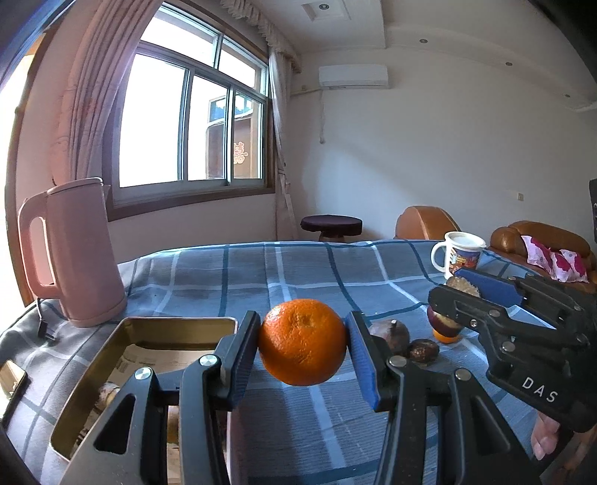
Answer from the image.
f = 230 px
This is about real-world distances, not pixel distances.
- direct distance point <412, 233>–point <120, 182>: 6.2 feet
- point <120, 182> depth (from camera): 2.9 feet
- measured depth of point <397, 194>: 7.6 feet
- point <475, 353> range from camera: 0.7 feet
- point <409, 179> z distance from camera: 7.3 feet
